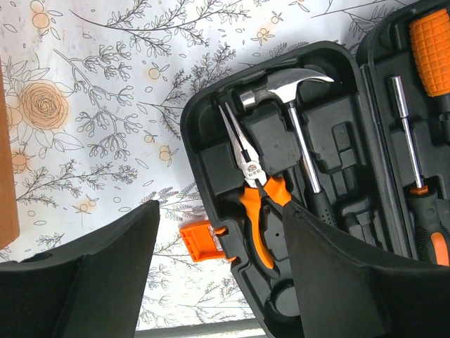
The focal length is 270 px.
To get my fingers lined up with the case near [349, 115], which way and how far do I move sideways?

0.101 m to the right

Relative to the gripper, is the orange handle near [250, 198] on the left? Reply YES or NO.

NO

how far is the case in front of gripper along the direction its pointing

0.091 m

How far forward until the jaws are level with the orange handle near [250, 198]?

0.048 m

